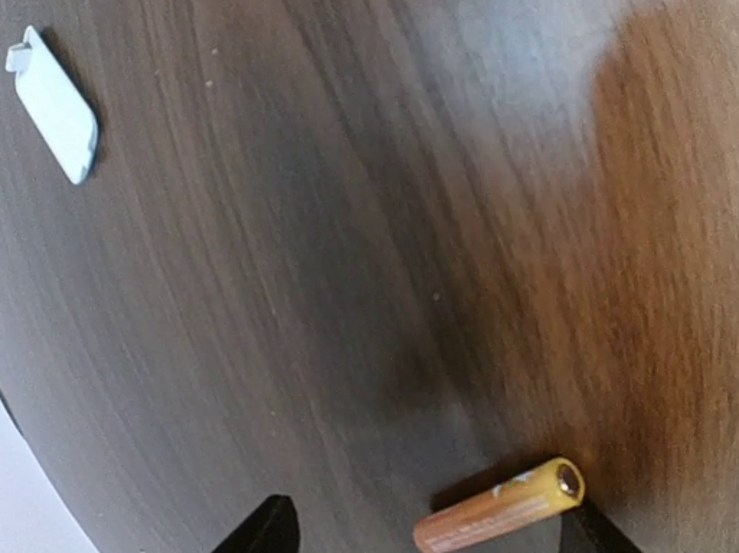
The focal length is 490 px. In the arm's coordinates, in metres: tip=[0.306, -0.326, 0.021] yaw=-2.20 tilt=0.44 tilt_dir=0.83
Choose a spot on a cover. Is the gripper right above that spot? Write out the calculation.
Cover: at (55, 105)
Spot straight below the gripper: (452, 485)
Gap right in the image: about -0.133 m
Gap up in the image: about 0.090 m
Image right, in the arm's axes = (cos(yaw), sin(yaw)) = (cos(-2.20), sin(-2.20)) = (-0.589, -0.808)
Image up, in the arm's axes = (-sin(yaw), cos(yaw)) = (0.808, -0.589)
Move = gap right * image right + gap up * image up = -0.133 * (-0.589, -0.808) + 0.090 * (0.808, -0.589) = (0.151, 0.054) m
New position = tip + move = (0.306, -0.326) + (0.151, 0.054) = (0.457, -0.272) m
Length of the move = sqrt(0.151^2 + 0.054^2) = 0.160 m
Lined up (within 0.02 m)? 0.160 >= 0.02, so no
